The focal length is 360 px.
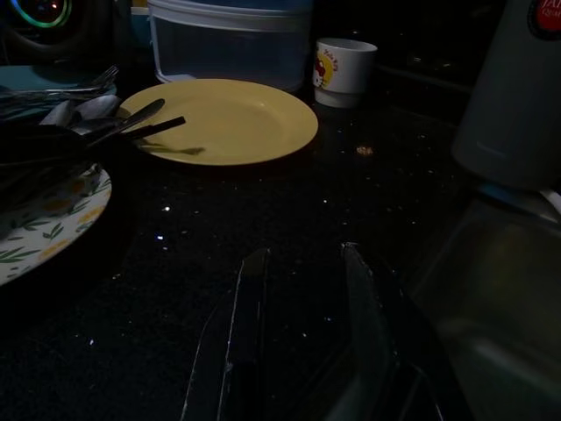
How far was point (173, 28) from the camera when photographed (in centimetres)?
46.6

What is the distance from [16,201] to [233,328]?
0.24 metres

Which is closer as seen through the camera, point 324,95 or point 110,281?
point 110,281

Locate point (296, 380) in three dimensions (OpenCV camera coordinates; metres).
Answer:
(0.008, 0.087, 0.169)

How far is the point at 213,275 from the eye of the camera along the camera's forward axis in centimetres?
21.8

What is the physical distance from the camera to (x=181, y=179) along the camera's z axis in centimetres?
30.3

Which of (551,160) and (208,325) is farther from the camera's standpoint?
(551,160)

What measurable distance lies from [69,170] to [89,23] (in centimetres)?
26.2

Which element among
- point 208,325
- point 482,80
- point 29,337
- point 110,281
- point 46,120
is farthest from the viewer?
point 482,80

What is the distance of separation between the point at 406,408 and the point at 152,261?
0.19m

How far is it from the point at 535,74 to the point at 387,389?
0.34 m

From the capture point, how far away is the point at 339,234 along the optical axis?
0.875 feet

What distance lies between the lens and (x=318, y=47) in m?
0.47

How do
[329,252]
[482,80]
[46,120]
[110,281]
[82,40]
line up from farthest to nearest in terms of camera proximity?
[82,40]
[482,80]
[46,120]
[329,252]
[110,281]

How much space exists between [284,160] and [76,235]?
0.20 m

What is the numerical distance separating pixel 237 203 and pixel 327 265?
0.09m

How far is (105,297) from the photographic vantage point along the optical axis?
19.6 cm

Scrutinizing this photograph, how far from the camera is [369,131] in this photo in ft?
1.43

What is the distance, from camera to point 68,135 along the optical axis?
0.26 m

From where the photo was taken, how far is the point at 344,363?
0.593ft

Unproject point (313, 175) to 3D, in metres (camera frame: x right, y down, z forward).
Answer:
(0.031, -0.025, 0.334)

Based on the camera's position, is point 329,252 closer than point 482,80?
Yes

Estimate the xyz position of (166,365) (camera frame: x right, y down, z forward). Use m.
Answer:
(-0.055, 0.079, 0.168)
